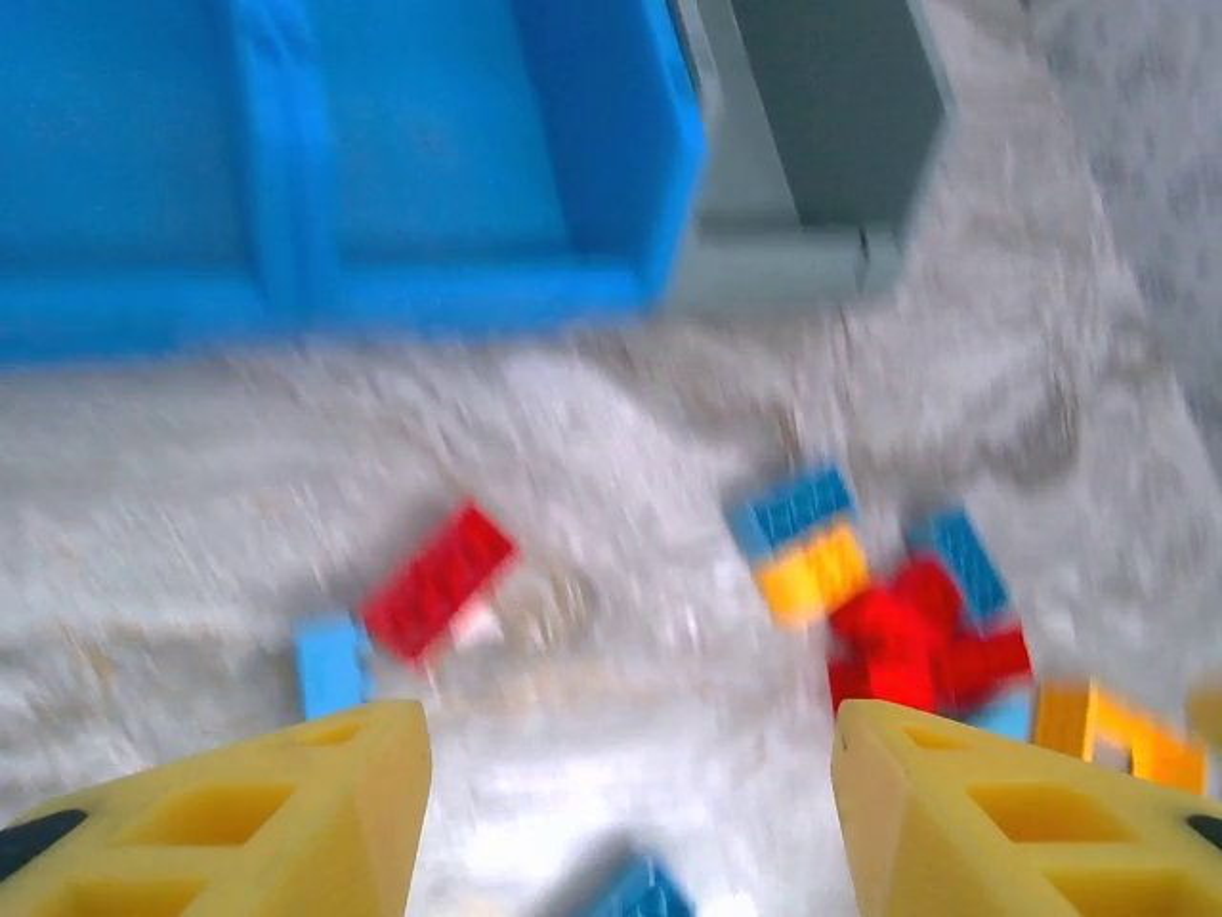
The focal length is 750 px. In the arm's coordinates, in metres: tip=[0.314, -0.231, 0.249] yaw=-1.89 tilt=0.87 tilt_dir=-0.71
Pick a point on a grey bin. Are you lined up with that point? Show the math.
Grey bin: pixel (825, 94)
Going straight down, the gripper lands at: (389, 727)
Offset right in the image: about 0.205 m
Offset up in the image: about 0.348 m
Image right, in the arm's axes = (cos(yaw), sin(yaw)) = (cos(-1.89), sin(-1.89)) = (-0.314, -0.949)
Image up, in the arm's axes = (-sin(yaw), cos(yaw)) = (0.949, -0.314)
Move = offset right * image right + offset up * image up = 0.205 * (-0.314, -0.949) + 0.348 * (0.949, -0.314) = (0.266, -0.304) m
New position = tip + move = (0.314, -0.231) + (0.266, -0.304) = (0.580, -0.535) m
Distance to move = sqrt(0.266^2 + (-0.304)^2) = 0.404 m
Lined up (within 0.02 m)? 0.404 >= 0.02, so no
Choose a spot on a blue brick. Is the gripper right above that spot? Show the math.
Blue brick: pixel (948, 535)
Going straight down, the gripper lands at: (389, 727)
Offset right in the image: about 0.286 m
Offset up in the image: about 0.099 m
Image right, in the arm's axes = (cos(yaw), sin(yaw)) = (cos(-1.89), sin(-1.89)) = (-0.314, -0.949)
Image up, in the arm's axes = (-sin(yaw), cos(yaw)) = (0.949, -0.314)
Move = offset right * image right + offset up * image up = 0.286 * (-0.314, -0.949) + 0.099 * (0.949, -0.314) = (0.004, -0.302) m
New position = tip + move = (0.314, -0.231) + (0.004, -0.302) = (0.318, -0.533) m
Distance to move = sqrt(0.004^2 + (-0.302)^2) = 0.302 m
Lined up (within 0.02 m)? 0.302 >= 0.02, so no
